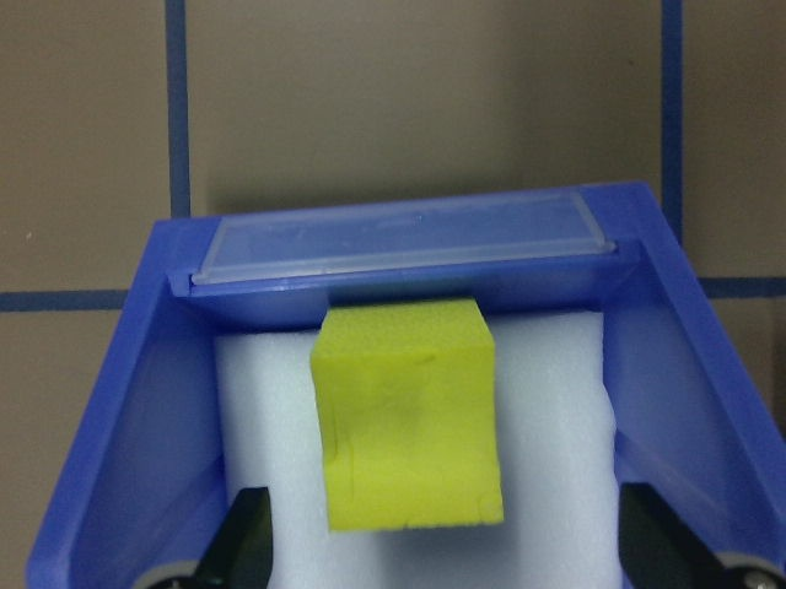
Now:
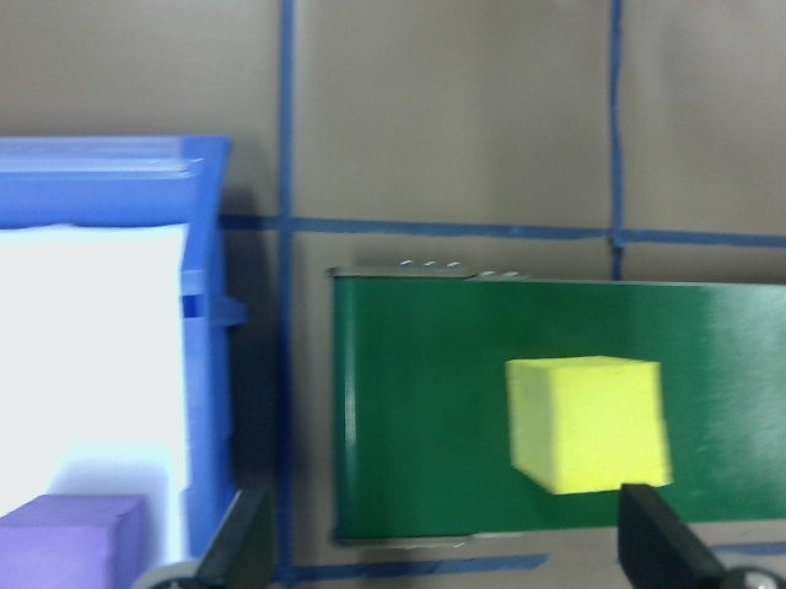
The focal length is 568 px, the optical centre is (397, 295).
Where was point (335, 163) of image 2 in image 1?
hidden
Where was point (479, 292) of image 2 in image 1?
out of view
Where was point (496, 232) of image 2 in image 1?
out of view
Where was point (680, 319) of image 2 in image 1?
out of view
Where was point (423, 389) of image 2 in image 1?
out of view
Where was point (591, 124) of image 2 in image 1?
out of view
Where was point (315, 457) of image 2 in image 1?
out of view
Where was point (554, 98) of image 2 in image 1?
out of view
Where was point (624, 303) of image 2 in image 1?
out of view
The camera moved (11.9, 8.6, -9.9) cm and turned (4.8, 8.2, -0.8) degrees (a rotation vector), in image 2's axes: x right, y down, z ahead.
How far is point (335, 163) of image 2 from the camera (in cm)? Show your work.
Match in image 1: hidden, so can't triangulate
Depth ≈ 38.7 cm
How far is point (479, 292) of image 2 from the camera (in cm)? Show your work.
Match in image 1: out of view, so can't triangulate
Depth ≈ 31.9 cm
